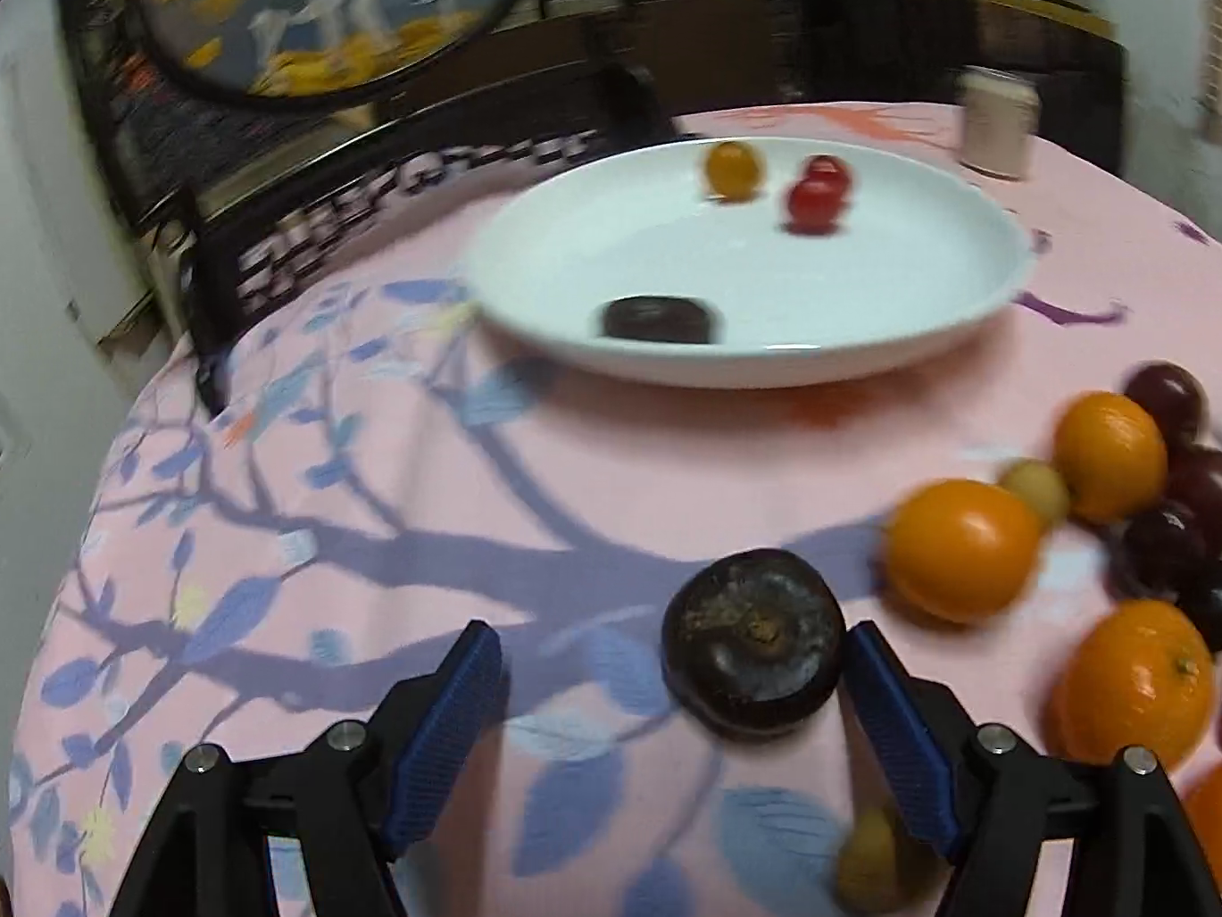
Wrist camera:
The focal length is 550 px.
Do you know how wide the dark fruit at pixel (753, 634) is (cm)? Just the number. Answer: 4.0
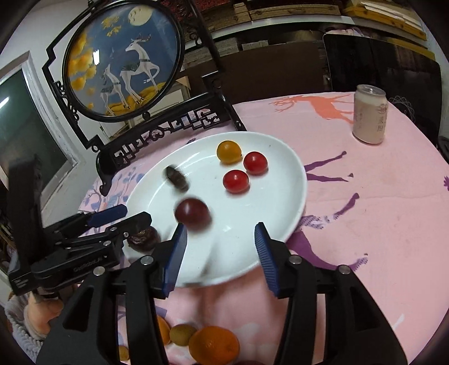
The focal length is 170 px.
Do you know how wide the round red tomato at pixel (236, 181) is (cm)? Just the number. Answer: 3.2
